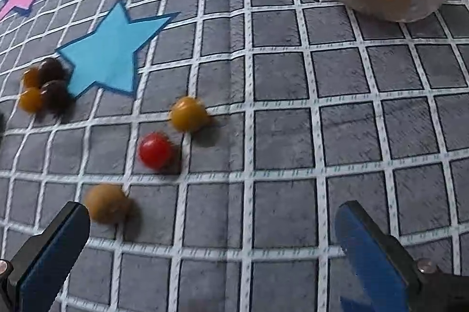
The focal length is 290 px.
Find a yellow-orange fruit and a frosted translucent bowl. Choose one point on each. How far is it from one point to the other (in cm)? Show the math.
Yellow-orange fruit: pixel (189, 114), depth: about 16.8 cm
Frosted translucent bowl: pixel (400, 6), depth: about 15.0 cm
Offset in the image plane: about 15.2 cm
Depth offset = 16.8 - 15.0 = 1.8 cm
Distance = sqrt(offset in the image plane^2 + depth offset^2) = sqrt(15.2^2 + 1.8^2) = 15.3 cm
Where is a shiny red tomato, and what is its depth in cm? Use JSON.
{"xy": [155, 151], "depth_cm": 16.5}
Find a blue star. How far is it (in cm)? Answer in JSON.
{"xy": [112, 51], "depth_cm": 23.8}
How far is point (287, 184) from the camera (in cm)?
15.1
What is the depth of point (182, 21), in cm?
23.0
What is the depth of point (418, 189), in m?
0.127
